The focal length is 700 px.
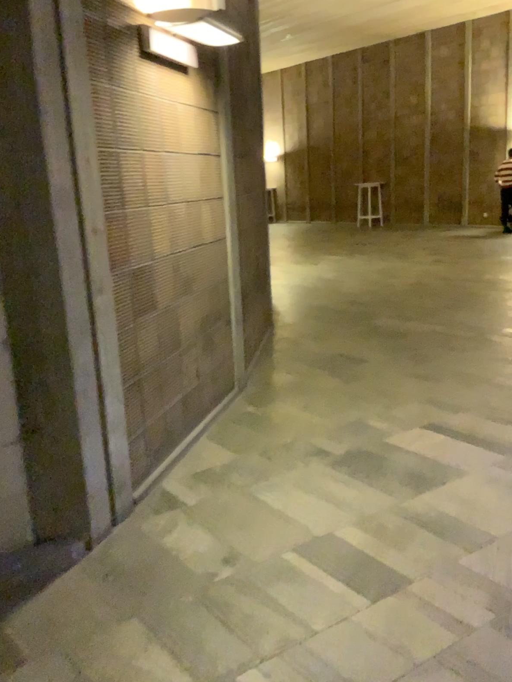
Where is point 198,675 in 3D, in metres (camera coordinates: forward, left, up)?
(2.04, 0.17, -0.98)

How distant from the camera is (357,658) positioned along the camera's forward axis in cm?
207

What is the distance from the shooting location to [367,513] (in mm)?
2971

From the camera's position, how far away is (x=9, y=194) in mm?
2463

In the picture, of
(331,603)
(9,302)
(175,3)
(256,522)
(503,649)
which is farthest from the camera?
(175,3)

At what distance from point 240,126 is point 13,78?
2631 millimetres

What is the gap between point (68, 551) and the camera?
2718 millimetres

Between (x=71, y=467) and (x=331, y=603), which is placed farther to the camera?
(x=71, y=467)

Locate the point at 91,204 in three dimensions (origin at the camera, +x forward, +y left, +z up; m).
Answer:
(2.74, 0.65, 0.53)

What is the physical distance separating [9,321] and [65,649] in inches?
45.5

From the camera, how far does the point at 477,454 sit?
3.51 m

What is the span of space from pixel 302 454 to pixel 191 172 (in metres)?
1.68

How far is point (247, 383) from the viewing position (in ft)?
16.1

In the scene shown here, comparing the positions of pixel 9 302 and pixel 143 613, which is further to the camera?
pixel 9 302

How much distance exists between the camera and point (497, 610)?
2.25 metres

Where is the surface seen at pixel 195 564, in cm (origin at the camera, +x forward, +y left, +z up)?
(264, 23, -85)

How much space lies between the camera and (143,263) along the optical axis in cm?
324

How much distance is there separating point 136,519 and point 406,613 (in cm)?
126

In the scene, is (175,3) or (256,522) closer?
(256,522)

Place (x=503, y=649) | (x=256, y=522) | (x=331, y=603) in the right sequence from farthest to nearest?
(x=256, y=522) → (x=331, y=603) → (x=503, y=649)

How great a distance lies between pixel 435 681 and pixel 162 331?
2073mm

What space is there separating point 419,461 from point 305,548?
3.29ft

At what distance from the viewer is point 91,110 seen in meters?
2.77
